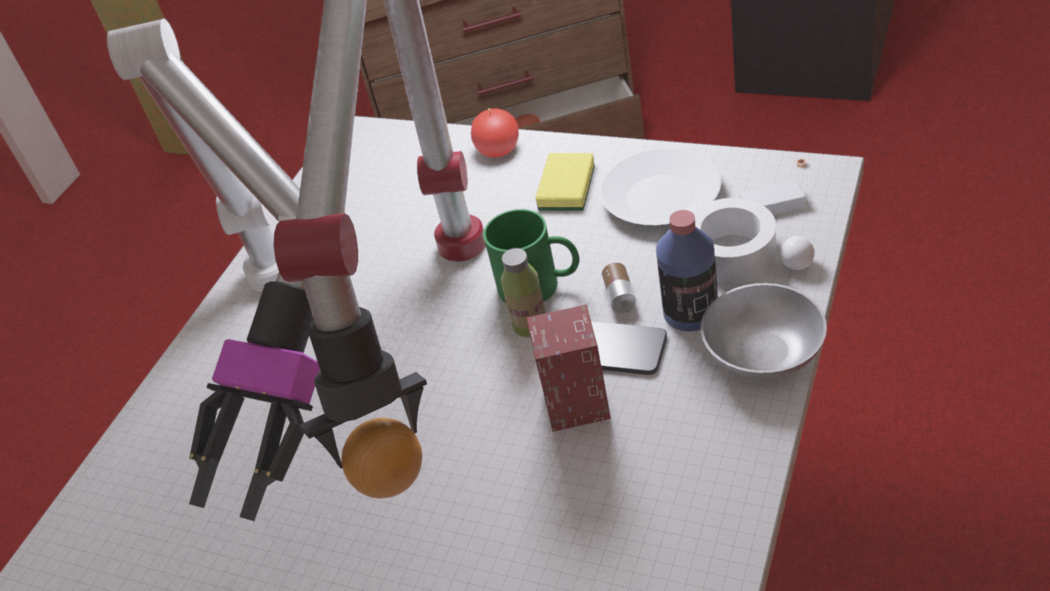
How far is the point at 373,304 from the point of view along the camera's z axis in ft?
4.986

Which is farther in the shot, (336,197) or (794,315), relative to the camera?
(794,315)

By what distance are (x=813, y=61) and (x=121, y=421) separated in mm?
1900

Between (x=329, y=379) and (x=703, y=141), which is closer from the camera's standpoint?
(x=329, y=379)

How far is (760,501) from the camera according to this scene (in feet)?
3.928

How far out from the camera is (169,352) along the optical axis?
1.519 meters

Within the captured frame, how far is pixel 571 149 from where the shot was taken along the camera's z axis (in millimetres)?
1692

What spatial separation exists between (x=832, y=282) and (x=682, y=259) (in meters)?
0.223

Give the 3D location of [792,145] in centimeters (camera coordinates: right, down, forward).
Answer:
(63.4, -35.5, 267.1)

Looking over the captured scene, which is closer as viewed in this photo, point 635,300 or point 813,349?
point 813,349

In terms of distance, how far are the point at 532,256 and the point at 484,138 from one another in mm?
321

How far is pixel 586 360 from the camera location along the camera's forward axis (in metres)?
1.237

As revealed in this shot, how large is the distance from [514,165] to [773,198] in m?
0.398

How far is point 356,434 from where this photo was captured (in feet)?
3.365

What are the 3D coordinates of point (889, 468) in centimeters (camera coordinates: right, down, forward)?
(64.3, 30.5, 198.8)

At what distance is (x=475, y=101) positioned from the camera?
8.671ft

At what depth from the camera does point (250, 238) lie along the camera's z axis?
152.0cm
